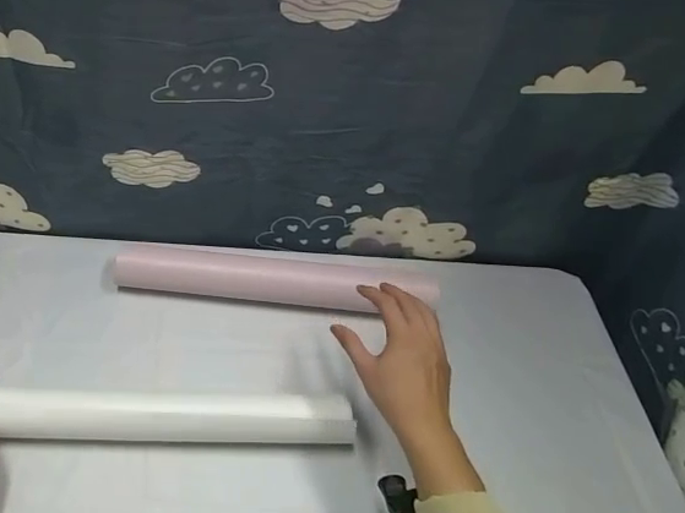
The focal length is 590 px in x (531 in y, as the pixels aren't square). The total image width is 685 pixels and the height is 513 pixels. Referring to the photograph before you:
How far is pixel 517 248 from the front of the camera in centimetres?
92.5

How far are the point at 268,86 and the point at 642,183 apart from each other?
0.501m

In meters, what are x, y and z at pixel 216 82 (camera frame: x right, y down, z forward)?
(-0.138, -0.215, 0.636)

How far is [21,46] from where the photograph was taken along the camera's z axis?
56.9 cm

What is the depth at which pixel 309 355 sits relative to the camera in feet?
2.448

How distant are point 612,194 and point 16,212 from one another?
804 mm

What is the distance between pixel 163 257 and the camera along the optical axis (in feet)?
2.531

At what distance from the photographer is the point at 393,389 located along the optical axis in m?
0.570

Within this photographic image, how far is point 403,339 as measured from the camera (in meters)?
0.590

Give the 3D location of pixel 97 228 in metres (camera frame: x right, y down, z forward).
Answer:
(-0.351, -0.043, 0.809)

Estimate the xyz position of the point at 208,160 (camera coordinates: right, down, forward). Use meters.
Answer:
(-0.169, -0.137, 0.739)

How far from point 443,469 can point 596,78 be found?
0.472 meters

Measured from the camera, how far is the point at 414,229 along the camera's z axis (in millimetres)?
869

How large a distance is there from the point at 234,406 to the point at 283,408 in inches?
2.09

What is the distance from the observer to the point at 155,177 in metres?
0.738

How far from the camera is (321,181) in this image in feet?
2.582
